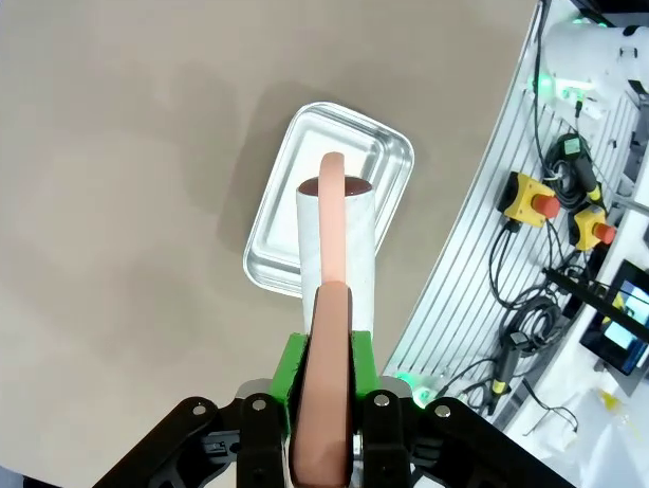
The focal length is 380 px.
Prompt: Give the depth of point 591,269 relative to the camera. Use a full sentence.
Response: The estimated depth of point 591,269 from the camera is 0.766 m.

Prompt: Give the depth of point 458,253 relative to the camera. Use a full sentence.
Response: The estimated depth of point 458,253 from the camera is 0.669 m.

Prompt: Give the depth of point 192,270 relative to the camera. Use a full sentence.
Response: The estimated depth of point 192,270 from the camera is 0.402 m.

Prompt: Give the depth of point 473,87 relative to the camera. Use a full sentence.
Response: The estimated depth of point 473,87 from the camera is 0.407 m.

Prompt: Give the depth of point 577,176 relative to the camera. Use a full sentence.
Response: The estimated depth of point 577,176 from the camera is 0.634 m.

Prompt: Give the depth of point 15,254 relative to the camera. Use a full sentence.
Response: The estimated depth of point 15,254 from the camera is 0.337 m.

